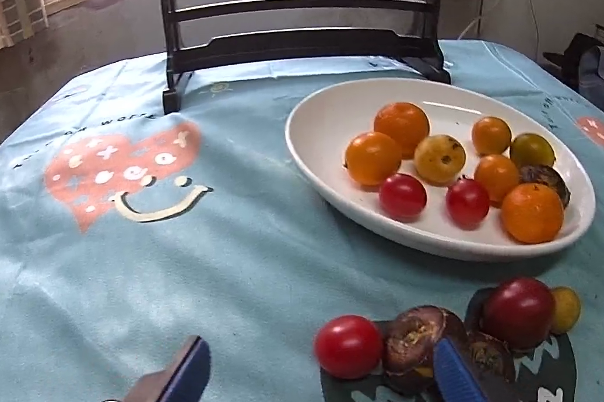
[request] Where in the image do you see a tomato, and how far from the camera (in centimetres)? Answer "skip" if you can't see it.
[reply] column 348, row 345, 15 cm
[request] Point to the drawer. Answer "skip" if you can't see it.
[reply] skip
